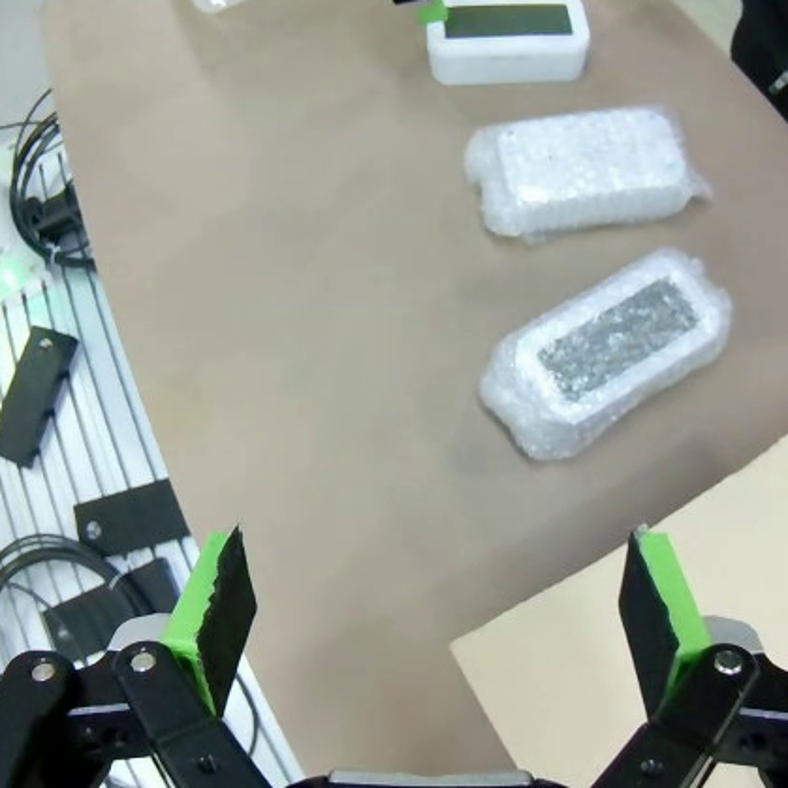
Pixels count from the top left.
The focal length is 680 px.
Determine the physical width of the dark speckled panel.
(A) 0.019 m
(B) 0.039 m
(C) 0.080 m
B
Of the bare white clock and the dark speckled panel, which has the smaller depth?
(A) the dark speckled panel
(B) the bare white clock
A
